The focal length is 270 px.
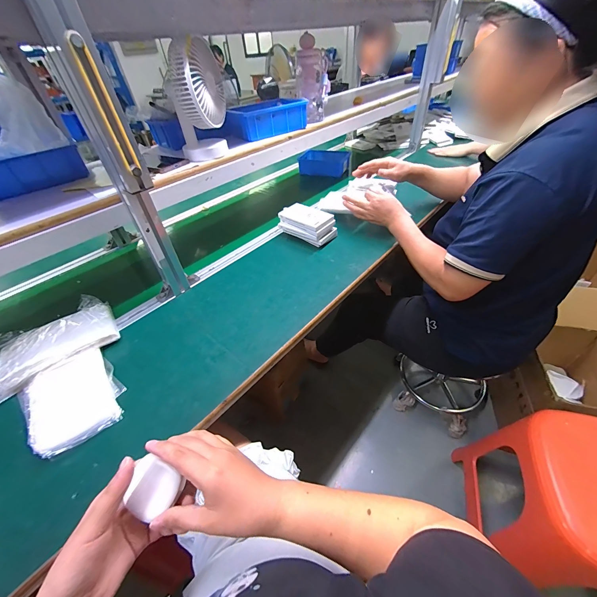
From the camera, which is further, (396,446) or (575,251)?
(396,446)

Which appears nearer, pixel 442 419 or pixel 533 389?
pixel 533 389

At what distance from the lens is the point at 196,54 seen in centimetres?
49.7

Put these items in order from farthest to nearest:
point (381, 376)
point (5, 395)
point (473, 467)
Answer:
point (381, 376), point (473, 467), point (5, 395)

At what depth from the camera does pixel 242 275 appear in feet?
2.204

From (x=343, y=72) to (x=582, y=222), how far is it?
1.238m

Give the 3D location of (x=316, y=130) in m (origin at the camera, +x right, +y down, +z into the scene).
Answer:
(0.055, -0.501, 0.808)

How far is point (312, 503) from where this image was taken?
0.916 feet

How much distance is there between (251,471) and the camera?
0.290 metres

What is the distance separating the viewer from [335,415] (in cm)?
115.0

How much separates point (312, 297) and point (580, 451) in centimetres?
66.7

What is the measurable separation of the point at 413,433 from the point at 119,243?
1.238 metres

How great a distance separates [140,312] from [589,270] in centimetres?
199.3

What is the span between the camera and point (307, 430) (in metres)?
1.099

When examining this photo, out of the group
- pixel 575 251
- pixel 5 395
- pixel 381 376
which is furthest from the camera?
pixel 381 376

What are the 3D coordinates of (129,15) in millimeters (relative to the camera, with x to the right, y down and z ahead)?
(-262, -438, 419)

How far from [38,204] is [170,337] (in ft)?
1.236

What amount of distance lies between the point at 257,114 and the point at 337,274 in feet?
1.457

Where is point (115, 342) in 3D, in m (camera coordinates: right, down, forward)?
(-0.366, 0.088, 0.542)

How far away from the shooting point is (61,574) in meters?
0.225

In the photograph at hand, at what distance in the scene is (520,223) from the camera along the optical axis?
0.479m

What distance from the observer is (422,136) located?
1290mm

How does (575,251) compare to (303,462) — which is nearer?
(575,251)
